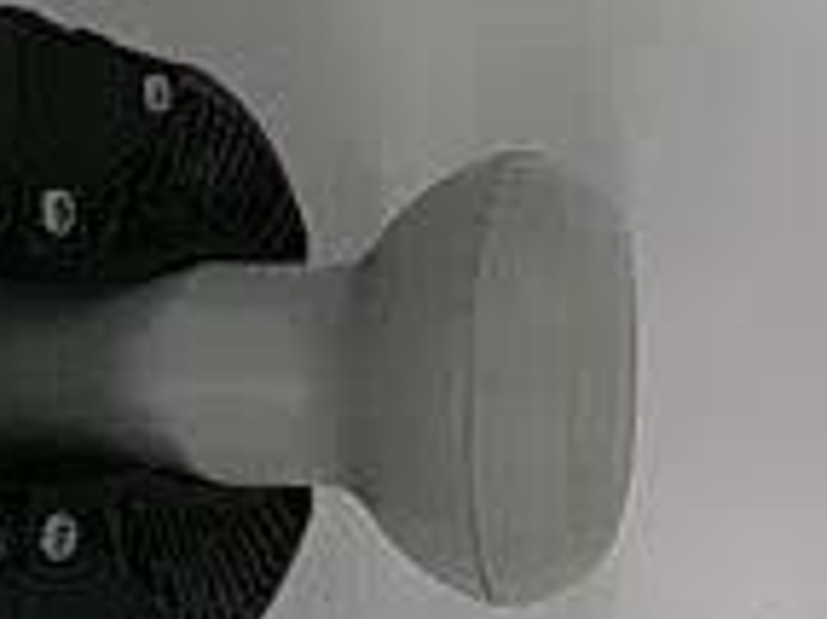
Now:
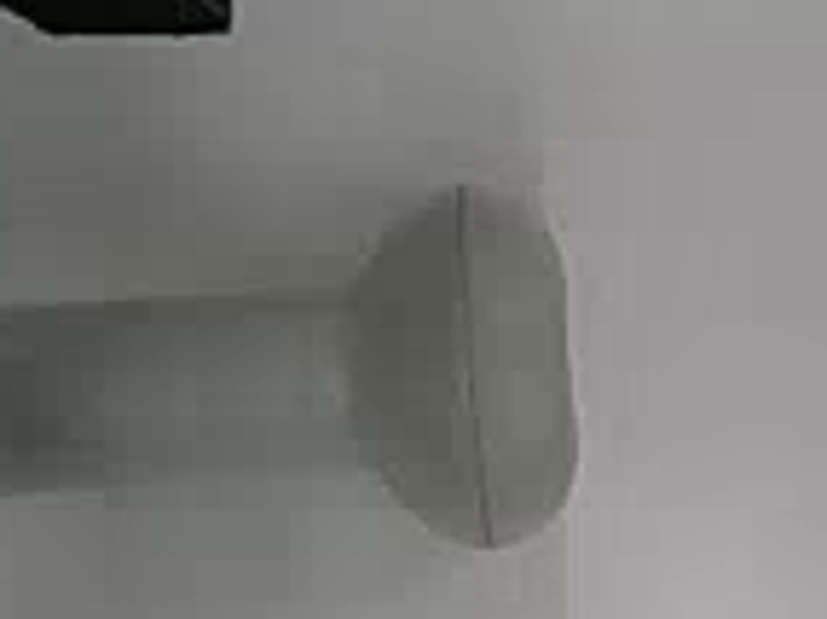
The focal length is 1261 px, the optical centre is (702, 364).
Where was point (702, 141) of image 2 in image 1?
[768, 117]
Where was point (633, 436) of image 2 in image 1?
[664, 412]
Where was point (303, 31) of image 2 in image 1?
out of view
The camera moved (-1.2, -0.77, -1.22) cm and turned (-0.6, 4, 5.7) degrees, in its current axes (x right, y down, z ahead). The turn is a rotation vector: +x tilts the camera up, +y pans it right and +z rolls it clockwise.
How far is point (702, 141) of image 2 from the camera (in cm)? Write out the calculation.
In image 1: (768, 117)
Lens distortion: small
Without the rotation = (768, 117) rotated by (0.6, -4, -5.7) degrees = (655, 102)
Parallax in x = 655 − 702 = -47 px
Pixels from centre = 655 − 702 = -47 px
Depth = (focal length × move right − pixels from centre × move ahead) ÷ parallax = (1261 × (-1.2) − (-47) × (-1.22)) ÷ (-47) = (-1513.2 − 57.34) ÷ (-47) = -1570.54 ÷ (-47) = 33.4 cm
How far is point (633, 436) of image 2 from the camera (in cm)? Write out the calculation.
In image 1: (664, 412)
Lens distortion: small
Without the rotation = (664, 412) rotated by (0.6, -4, -5.7) degrees = (580, 407)
Parallax in x = 580 − 633 = -53 px
Pixels from centre = 580 − 702 = -122 px
Depth = (focal length × move right − pixels from centre × move ahead) ÷ parallax = (1261 × (-1.2) − (-122) × (-1.22)) ÷ (-53) = (-1513.2 − 148.84) ÷ (-53) = -1662.04 ÷ (-53) = 31.4 cm
